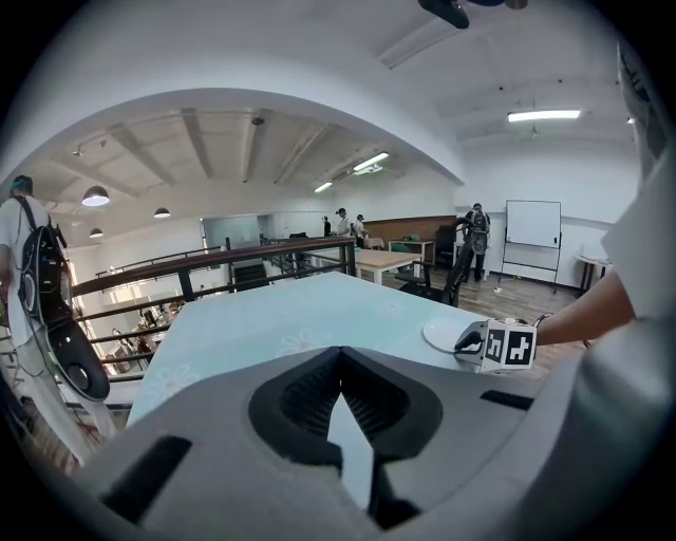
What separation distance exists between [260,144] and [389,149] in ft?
11.08

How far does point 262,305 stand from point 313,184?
604.8cm

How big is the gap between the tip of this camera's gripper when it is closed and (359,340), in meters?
0.35

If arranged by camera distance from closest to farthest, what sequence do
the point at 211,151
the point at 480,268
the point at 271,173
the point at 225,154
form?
the point at 480,268 < the point at 211,151 < the point at 225,154 < the point at 271,173

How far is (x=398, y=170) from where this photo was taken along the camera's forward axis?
4.25 meters

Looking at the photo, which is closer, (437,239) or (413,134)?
(413,134)

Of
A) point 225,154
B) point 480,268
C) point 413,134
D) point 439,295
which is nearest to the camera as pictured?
point 439,295

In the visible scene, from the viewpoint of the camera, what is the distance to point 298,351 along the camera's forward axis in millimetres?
388

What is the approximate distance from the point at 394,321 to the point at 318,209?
610.3 cm

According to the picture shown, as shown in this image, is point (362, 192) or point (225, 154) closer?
point (225, 154)

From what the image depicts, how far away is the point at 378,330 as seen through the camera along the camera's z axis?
18.04 inches

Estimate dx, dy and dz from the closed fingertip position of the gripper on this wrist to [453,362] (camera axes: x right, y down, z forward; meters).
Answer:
(0.262, 0.168, 0.180)

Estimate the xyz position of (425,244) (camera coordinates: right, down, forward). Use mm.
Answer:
(2464, -658, 4132)

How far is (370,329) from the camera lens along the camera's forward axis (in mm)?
470

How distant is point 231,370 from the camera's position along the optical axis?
12.04 inches

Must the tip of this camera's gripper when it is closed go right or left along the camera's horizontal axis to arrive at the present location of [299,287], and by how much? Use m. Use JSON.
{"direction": "left", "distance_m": 0.221}

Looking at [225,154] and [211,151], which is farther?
[225,154]

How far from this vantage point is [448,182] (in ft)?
10.82

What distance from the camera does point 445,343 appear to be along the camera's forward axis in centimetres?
34.9

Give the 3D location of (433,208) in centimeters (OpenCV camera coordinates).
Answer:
(260.2, -160.8, 379.6)

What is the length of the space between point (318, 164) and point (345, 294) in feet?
17.60

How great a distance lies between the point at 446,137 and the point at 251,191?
6.14m

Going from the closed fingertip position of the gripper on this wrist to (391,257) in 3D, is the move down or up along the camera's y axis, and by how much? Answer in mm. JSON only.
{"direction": "up", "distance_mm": 173}

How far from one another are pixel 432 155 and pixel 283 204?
202.91 inches

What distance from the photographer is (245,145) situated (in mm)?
3035

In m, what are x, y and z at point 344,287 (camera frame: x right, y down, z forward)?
(0.040, 0.106, 0.842)

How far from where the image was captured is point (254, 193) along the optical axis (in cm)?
530.4
